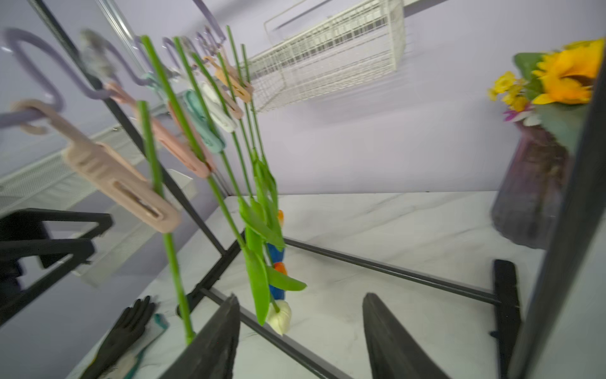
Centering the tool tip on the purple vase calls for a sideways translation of 35.5 cm to the right.
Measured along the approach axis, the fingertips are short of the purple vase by 22.4 cm.
